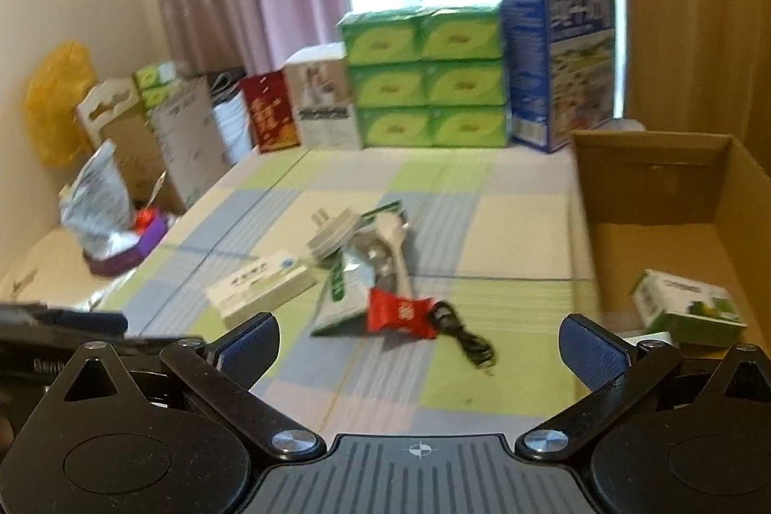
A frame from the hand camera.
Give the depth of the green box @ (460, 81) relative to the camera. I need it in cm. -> 67.6 centimetres
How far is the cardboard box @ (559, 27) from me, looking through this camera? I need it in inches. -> 23.3 inches
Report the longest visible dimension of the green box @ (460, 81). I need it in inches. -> 5.0 inches
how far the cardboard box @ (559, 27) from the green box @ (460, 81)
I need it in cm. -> 18.4 centimetres
